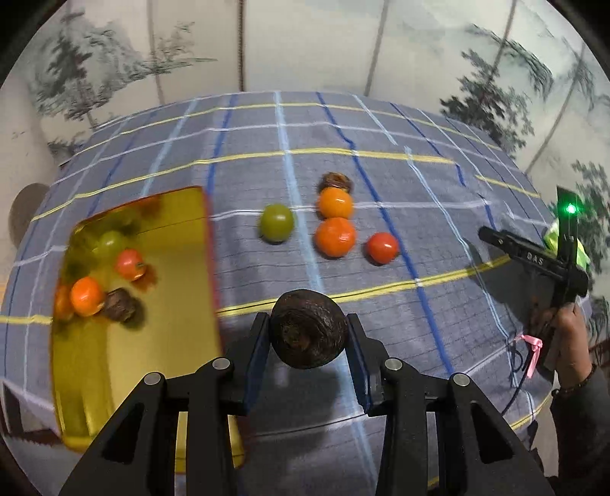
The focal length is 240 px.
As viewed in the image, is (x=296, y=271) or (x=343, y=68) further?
(x=343, y=68)

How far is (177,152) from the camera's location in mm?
312

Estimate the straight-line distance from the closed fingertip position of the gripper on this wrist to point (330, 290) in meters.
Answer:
0.083

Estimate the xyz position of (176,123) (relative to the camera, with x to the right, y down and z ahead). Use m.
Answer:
(-0.266, -0.276, 0.369)

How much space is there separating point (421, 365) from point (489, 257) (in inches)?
7.68

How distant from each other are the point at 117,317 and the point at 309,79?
0.933m

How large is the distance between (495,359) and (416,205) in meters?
0.222

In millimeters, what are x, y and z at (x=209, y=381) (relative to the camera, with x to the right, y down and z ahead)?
(-31, 40, 64)

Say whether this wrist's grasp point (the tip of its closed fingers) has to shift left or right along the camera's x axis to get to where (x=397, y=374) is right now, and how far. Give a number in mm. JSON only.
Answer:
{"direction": "right", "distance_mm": 31}

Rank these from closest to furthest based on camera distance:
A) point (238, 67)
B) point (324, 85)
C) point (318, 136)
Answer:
point (318, 136) → point (238, 67) → point (324, 85)

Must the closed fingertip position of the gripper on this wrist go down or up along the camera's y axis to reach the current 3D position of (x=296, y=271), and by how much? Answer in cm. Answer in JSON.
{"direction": "up", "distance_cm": 2.3}

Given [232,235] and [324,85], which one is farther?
[324,85]

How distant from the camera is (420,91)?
69.3cm

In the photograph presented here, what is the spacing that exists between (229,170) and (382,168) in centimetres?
22.0

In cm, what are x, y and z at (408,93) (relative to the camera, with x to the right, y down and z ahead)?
(42.0, -67.4, 71.8)

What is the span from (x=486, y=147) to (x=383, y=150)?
46.4 centimetres

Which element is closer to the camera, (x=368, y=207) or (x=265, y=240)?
(x=265, y=240)

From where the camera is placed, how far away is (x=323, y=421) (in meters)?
0.149

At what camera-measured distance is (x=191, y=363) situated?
16.3 cm

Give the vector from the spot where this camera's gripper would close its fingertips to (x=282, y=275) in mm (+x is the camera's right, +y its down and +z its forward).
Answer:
(-21, -19, 83)

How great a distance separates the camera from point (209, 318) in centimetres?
18.6

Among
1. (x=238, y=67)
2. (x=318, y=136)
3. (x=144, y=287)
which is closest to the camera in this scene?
(x=144, y=287)

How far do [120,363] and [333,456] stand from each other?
20.1 cm

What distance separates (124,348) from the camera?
157mm

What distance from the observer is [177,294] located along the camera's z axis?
7.60 inches

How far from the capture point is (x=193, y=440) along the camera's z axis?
40 mm

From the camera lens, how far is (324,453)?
0.441 ft
